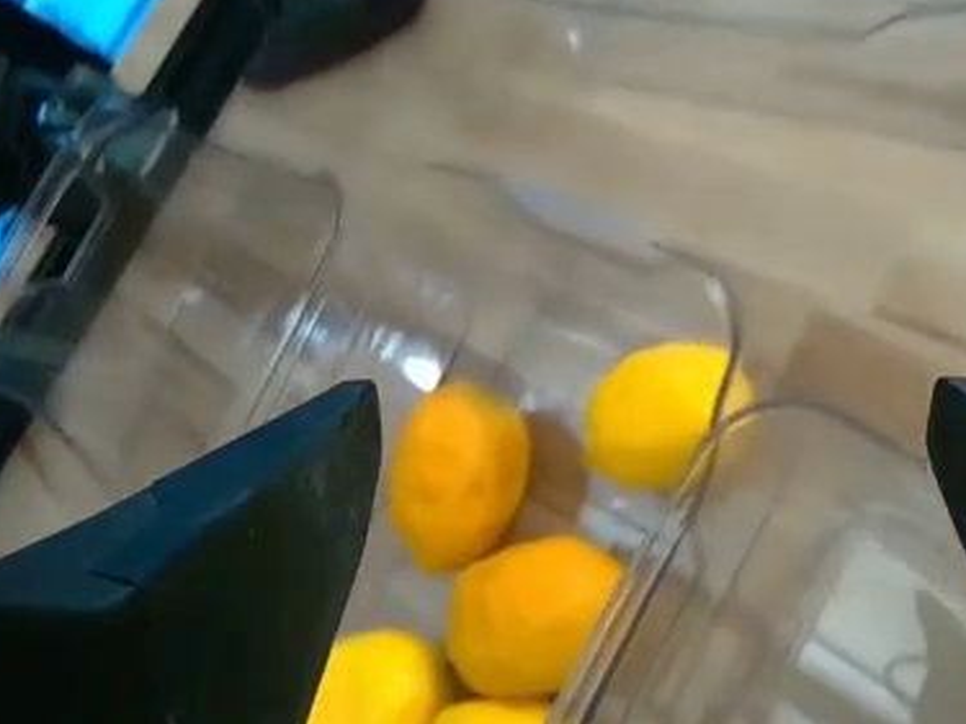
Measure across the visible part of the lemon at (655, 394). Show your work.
Physical size ≈ 5.8 cm
Edge pixels: (629, 488), (670, 342)
Size in pixels = √((670 - 629)² + (488 - 342)²) = 152 px
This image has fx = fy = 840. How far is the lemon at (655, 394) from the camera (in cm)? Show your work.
Distance from the camera = focal length × physical size / size in pixels = 840 × 5.8 / 152 = 32.1 cm
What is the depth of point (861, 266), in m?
0.341
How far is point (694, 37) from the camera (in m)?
0.425
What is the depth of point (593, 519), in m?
0.355
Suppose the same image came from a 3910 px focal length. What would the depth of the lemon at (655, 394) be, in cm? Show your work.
Distance from the camera = focal length × physical size / size in pixels = 3910 × 5.8 / 152 = 149.2 cm
